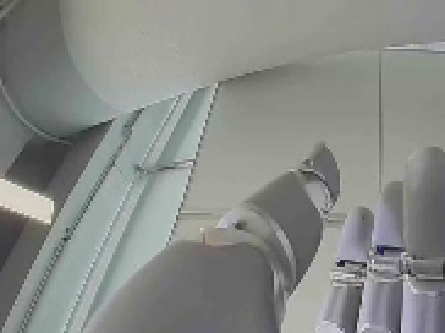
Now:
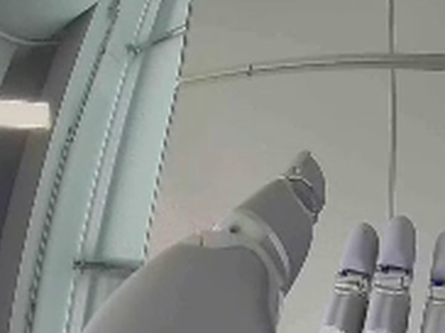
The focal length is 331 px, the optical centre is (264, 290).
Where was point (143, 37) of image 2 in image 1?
[151, 162]
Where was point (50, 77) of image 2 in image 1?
[57, 175]
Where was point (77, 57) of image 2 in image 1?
[86, 163]
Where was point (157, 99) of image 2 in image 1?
[155, 225]
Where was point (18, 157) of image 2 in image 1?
[11, 243]
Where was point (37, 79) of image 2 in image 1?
[45, 173]
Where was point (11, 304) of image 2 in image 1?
out of view
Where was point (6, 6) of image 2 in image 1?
[31, 91]
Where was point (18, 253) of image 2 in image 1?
out of view
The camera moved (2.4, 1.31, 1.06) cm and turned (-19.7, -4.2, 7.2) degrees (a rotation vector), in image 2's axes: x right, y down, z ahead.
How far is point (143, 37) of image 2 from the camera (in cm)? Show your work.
Same point in image 1: (151, 162)
Lens distortion: too large to triangulate
Estimated depth ≈ 187.4 cm
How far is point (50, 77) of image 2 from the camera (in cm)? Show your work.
Same point in image 1: (57, 175)
Lens distortion: too large to triangulate
Estimated depth ≈ 159.3 cm
